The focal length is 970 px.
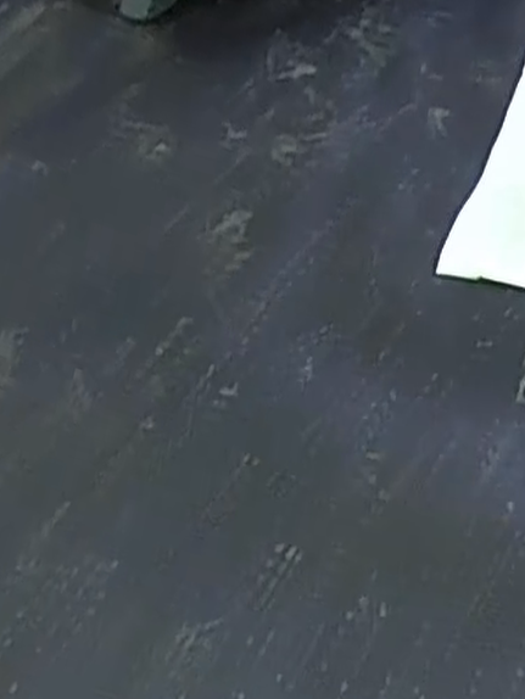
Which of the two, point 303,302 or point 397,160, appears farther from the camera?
point 397,160

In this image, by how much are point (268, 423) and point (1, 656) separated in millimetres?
116

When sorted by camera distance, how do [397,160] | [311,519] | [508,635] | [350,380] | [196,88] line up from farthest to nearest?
[196,88] → [397,160] → [350,380] → [311,519] → [508,635]

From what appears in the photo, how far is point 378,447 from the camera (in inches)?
13.60

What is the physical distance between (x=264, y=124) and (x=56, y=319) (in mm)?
148

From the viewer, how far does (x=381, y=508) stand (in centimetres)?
33.0

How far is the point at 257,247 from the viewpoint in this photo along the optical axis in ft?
1.380

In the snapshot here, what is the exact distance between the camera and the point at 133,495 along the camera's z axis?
13.66 inches

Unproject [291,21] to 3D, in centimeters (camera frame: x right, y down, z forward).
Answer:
(1.7, -18.7, 54.0)

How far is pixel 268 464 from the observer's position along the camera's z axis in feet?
1.141

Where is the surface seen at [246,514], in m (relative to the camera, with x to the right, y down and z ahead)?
(-0.005, 0.056, 0.337)

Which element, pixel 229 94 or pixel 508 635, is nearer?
pixel 508 635

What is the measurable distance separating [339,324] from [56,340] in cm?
11.5

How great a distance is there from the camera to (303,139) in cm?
46.5

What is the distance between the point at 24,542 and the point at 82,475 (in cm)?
3.0

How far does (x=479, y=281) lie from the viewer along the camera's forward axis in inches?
15.37

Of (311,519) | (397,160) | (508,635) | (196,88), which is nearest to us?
(508,635)

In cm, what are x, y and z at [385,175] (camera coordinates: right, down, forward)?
(5.7, -8.0, 44.4)

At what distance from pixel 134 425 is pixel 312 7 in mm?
301

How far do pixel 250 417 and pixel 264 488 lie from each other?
3.0 cm

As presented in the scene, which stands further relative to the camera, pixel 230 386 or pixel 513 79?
pixel 513 79

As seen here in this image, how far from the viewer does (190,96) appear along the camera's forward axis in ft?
1.616

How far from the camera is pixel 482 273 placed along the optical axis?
15.40 inches
